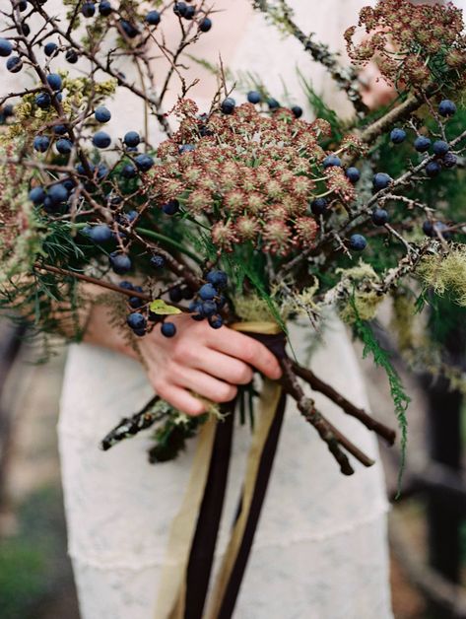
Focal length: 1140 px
**how long is the brown flower cluster seen at 249,174 actually, not in the image**
0.150 meters.

